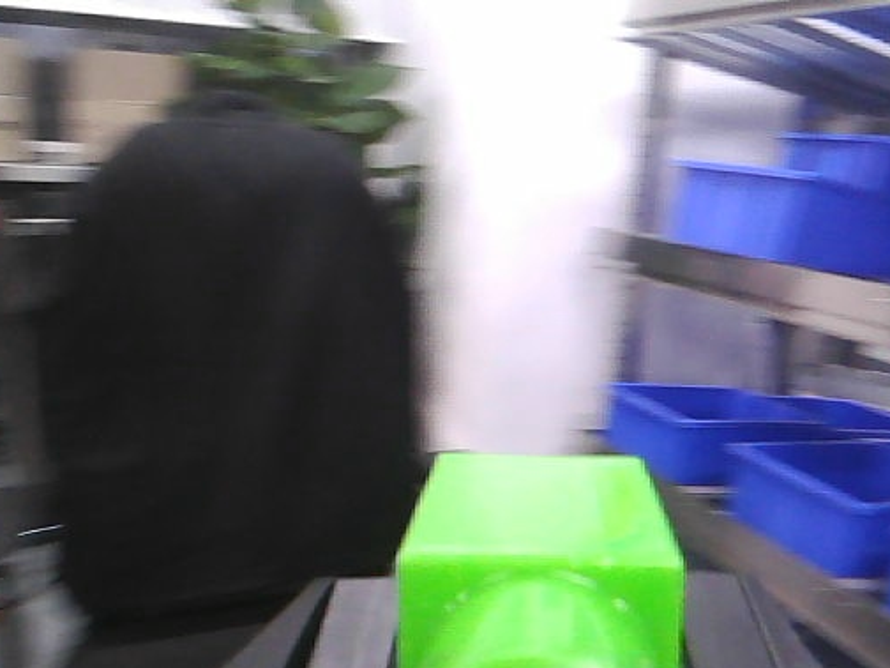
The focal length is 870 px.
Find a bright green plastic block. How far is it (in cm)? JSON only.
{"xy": [541, 550], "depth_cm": 9.0}
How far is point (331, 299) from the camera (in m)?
1.23
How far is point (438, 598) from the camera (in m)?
0.09
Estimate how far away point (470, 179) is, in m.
2.57
